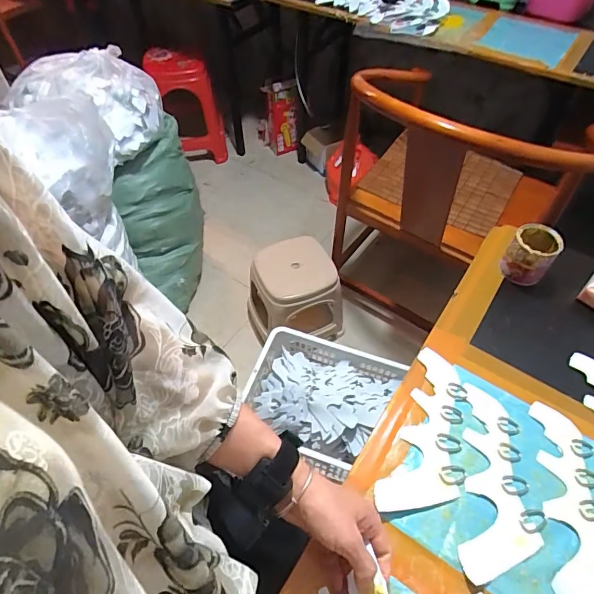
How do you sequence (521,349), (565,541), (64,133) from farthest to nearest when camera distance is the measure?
(64,133) → (521,349) → (565,541)

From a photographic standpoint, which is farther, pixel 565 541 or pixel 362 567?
pixel 565 541

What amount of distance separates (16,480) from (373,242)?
1494 millimetres

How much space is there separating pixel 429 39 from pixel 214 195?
1018mm

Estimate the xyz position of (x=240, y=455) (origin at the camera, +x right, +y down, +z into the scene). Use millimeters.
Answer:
(-49, 137, 356)

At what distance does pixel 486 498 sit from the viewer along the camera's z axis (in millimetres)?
460

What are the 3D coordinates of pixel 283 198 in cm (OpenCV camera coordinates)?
(-6.0, -42.8, 179.6)

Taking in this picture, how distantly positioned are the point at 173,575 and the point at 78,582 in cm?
7.9

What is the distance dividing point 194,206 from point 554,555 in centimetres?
122.9

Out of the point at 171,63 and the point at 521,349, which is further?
the point at 171,63

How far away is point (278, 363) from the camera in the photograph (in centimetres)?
112.5

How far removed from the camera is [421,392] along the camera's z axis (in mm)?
536

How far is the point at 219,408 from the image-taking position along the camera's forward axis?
338 millimetres

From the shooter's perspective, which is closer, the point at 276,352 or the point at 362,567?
the point at 362,567

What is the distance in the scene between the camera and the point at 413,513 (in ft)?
1.48

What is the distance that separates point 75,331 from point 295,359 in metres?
0.94

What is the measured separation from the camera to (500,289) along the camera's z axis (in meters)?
0.63

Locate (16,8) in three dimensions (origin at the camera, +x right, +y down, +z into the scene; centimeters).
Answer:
(-125.7, -129.5, 184.9)

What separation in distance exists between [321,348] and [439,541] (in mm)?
751

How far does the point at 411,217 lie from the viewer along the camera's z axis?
1.07m

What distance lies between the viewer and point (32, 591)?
14.8cm

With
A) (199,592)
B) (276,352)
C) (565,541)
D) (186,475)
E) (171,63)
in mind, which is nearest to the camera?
(199,592)

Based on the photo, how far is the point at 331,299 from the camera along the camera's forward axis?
4.037ft
